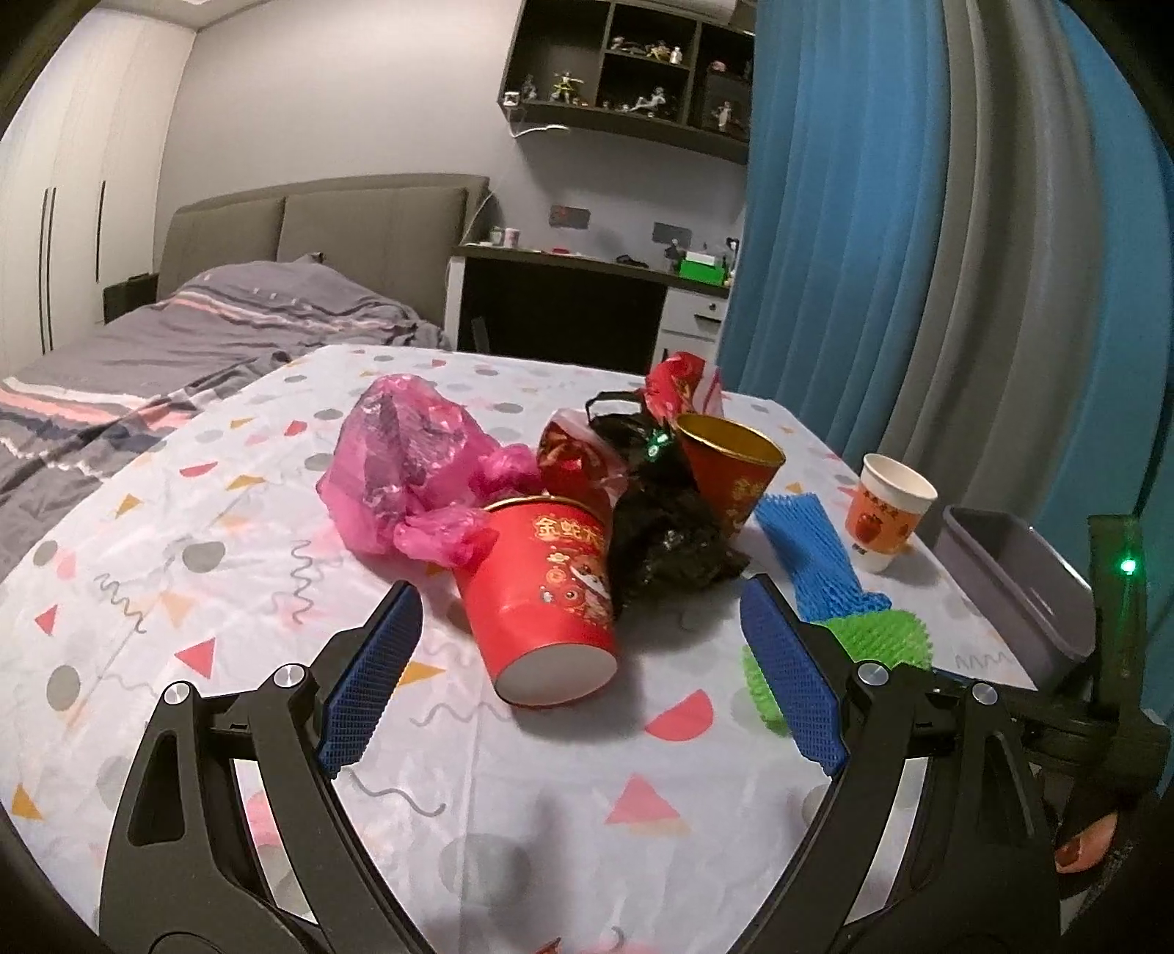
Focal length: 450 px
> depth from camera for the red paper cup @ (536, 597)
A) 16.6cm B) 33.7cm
A) 16.6cm
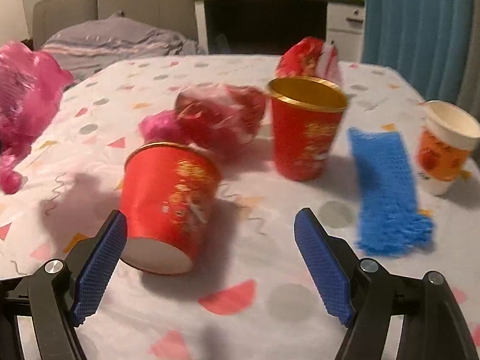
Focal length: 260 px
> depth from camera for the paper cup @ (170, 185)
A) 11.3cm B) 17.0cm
B) 17.0cm
